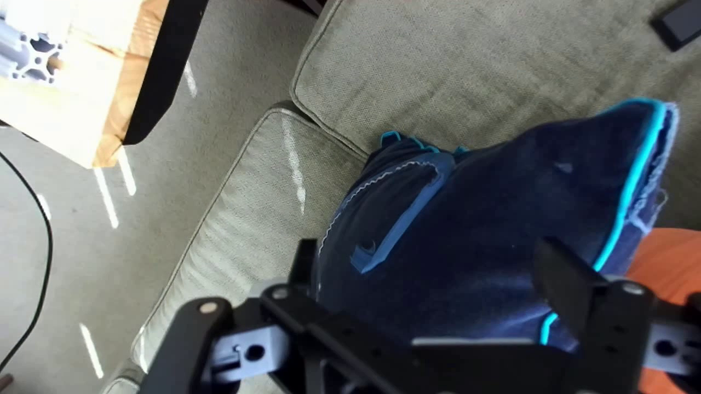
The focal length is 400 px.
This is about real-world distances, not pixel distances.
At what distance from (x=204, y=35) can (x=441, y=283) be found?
1.07 metres

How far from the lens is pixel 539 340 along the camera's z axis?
217 millimetres

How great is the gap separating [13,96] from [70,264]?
118.6 centimetres

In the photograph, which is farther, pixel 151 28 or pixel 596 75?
pixel 596 75

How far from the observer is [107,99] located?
0.33 metres

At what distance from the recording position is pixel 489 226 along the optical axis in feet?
0.72

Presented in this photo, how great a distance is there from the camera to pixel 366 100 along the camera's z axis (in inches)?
22.18

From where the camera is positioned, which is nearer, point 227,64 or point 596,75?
point 596,75

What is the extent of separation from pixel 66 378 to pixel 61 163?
2.489 feet

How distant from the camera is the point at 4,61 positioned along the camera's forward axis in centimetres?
29.8

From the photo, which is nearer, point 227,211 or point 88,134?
point 88,134

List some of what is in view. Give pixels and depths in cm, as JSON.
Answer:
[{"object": "metal profile", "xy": [38, 60], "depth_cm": 31.7}, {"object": "pillow", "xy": [493, 219], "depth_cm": 22.0}]

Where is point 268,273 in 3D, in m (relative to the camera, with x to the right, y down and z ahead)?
(-0.134, 0.117, 0.637)

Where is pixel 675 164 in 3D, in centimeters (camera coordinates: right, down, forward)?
(39.6, -4.2, 49.3)

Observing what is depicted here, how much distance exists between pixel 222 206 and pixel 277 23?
0.59 m

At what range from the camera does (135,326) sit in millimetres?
1288

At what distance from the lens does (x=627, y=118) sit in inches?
7.18

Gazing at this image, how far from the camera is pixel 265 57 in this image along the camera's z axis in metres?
1.04
